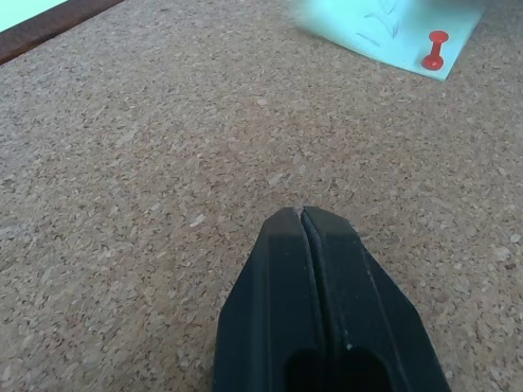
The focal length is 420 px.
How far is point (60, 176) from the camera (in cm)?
12.0
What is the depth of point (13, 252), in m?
0.103
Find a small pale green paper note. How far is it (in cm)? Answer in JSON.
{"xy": [355, 1], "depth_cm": 18.6}
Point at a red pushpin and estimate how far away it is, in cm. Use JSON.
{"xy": [432, 61], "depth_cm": 15.8}
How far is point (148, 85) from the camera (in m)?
0.149
